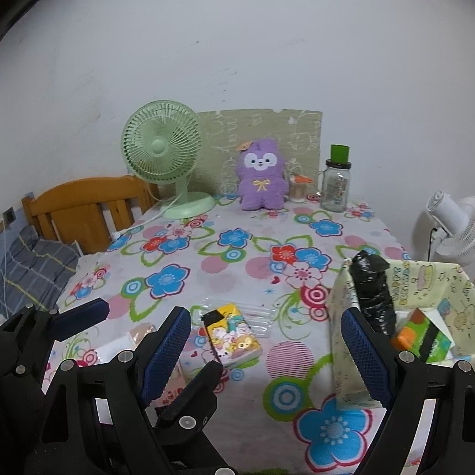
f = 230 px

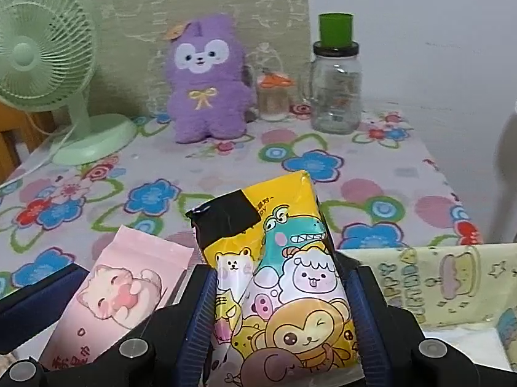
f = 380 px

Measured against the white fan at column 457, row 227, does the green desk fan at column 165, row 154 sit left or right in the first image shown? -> left
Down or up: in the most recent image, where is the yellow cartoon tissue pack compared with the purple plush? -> down
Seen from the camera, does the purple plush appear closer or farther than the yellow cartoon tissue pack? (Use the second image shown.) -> farther
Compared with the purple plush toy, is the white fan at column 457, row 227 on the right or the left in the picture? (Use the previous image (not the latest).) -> right
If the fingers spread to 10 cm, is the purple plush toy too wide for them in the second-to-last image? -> Yes
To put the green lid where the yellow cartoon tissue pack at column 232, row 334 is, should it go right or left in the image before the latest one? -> left
